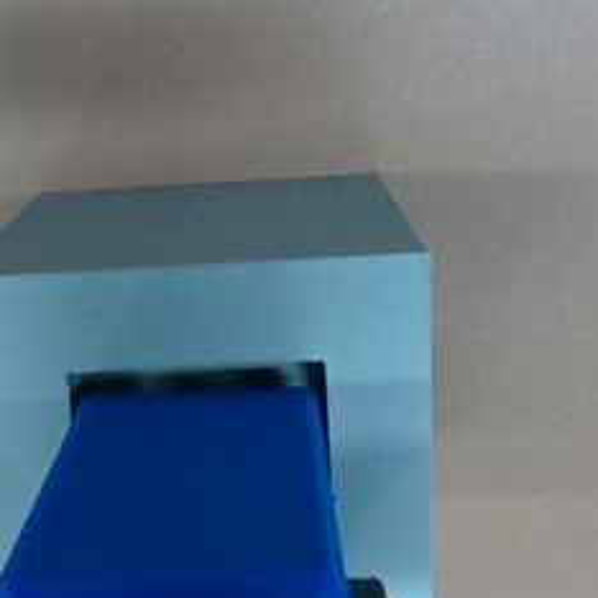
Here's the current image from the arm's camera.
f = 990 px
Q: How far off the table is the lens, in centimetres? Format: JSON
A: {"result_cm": 25.4}
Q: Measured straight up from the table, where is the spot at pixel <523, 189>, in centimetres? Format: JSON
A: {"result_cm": 0.0}
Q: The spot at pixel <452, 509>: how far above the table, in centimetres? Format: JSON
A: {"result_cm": 0.0}
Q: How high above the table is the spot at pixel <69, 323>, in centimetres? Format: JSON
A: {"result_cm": 7.8}
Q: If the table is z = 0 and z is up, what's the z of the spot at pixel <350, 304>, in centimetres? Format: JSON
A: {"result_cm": 7.8}
